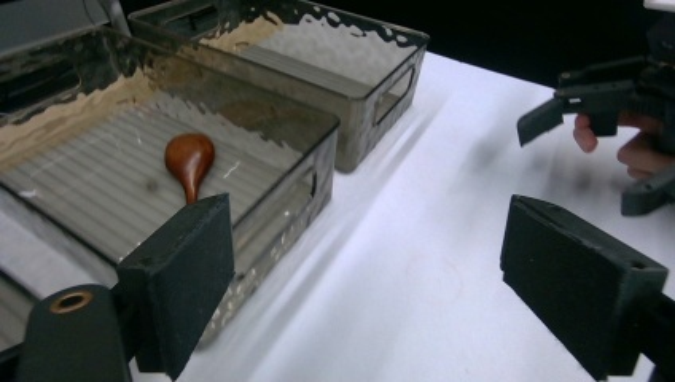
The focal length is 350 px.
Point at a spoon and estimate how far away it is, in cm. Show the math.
Position in the image: (190, 163)
Edges: (164, 155), (208, 174)
Span in the image = sqrt((208 - 164)^2 + (174 - 155)^2) = 48 px
True span: about 4.0 cm
Depth = focal length * true span / span in the image = 350 * 4.0 / 48 = 29.2 cm
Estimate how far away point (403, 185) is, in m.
0.305
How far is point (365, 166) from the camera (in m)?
0.319
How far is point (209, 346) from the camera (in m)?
0.203
